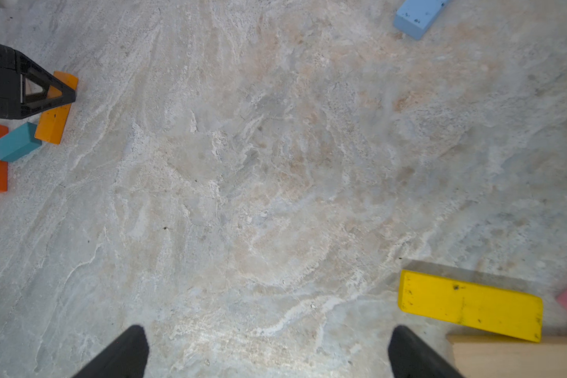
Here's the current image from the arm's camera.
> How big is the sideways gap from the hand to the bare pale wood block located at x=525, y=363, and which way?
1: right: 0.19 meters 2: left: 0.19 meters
1
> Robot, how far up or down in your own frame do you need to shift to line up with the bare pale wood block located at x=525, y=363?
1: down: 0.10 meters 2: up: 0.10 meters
1
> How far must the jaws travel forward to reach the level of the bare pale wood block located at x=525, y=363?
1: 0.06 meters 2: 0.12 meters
1
